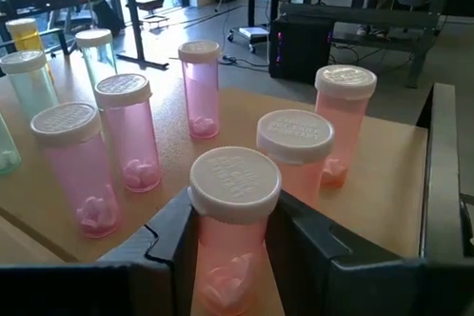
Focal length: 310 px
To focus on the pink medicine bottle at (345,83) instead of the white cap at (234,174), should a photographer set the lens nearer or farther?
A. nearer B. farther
B
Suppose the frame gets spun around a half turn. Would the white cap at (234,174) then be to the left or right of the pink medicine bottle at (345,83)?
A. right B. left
A
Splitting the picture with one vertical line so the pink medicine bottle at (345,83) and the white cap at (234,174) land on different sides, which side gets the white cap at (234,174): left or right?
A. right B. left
B
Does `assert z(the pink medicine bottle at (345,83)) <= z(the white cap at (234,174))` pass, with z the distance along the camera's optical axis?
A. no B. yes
A
